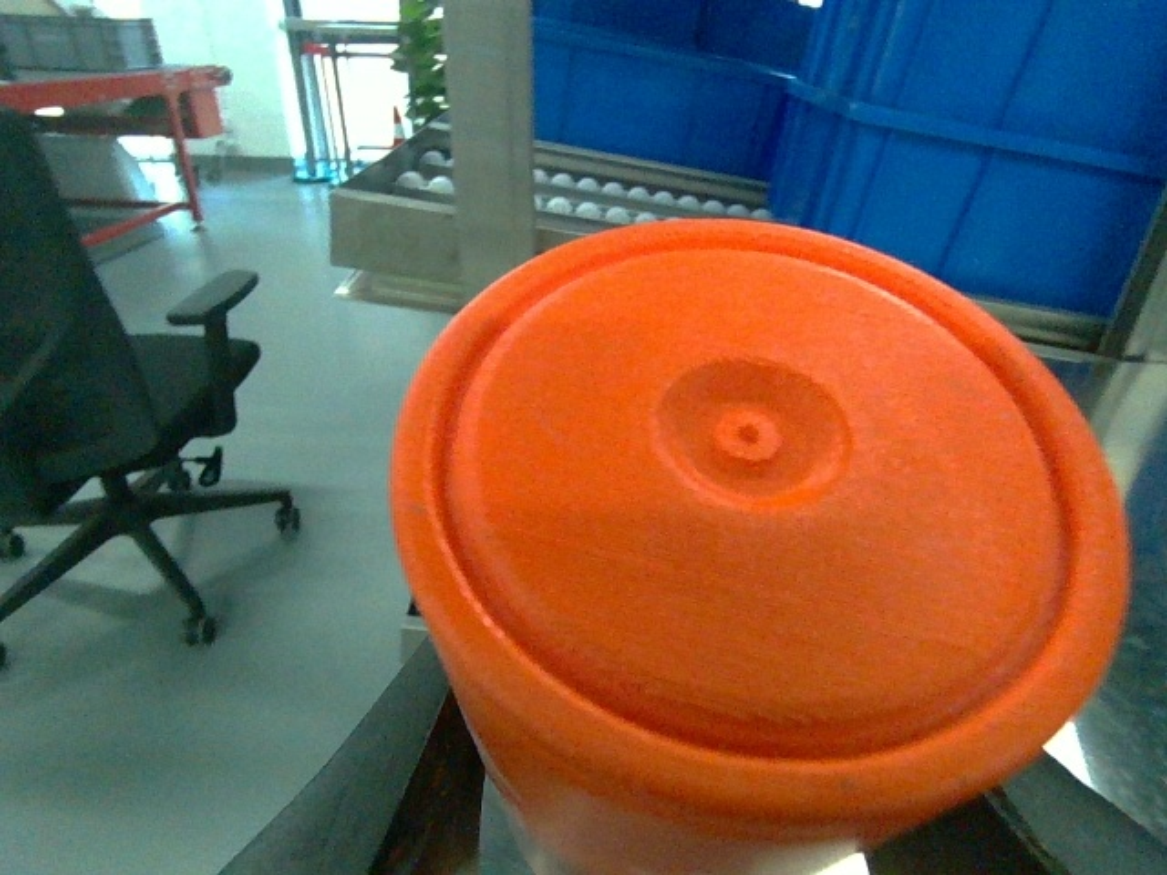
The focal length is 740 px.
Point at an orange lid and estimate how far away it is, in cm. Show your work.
Position in the image: (748, 513)
Edges: (626, 229), (894, 836)
Size in the image = √((894 − 626)² + (836 − 229)²) = 664 px
Actual size ≈ 5.6 cm
Distance from the camera = focal length × actual size ÷ size in the image = 740 × 5.6 ÷ 664 = 6.2 cm
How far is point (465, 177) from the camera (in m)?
0.600
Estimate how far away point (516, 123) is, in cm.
58.4
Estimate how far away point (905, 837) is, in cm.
8.1
